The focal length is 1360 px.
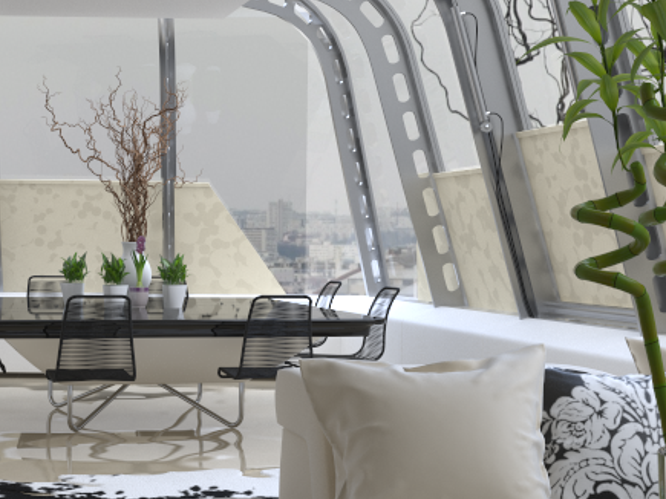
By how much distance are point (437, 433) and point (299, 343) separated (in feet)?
14.6

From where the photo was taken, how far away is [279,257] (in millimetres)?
12178

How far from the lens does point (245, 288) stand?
40.0ft

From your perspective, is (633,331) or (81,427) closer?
(633,331)

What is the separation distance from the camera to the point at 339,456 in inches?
127

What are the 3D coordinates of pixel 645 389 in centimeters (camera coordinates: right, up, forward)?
(75, -34, 330)

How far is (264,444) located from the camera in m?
8.03

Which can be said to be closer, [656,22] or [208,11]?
[656,22]

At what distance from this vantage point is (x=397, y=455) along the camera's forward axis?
3.07 m

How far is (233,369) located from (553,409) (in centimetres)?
469

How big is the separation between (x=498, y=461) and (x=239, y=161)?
9.01 m

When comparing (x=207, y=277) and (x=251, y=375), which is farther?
(x=207, y=277)

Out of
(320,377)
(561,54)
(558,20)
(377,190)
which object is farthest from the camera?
(377,190)

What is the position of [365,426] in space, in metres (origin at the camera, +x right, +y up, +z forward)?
(0.07, -0.41, 3.14)

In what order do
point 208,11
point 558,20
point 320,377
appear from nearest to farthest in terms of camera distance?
point 320,377, point 558,20, point 208,11

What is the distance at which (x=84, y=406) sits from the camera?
32.0 feet

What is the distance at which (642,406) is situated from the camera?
10.7ft

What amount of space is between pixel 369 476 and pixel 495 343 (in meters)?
5.60

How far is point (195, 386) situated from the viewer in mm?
11197

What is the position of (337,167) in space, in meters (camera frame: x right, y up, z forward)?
(0.04, 0.72, 11.96)

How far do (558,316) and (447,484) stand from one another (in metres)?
5.76

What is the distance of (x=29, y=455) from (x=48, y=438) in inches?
25.6

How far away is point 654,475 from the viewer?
10.3 ft
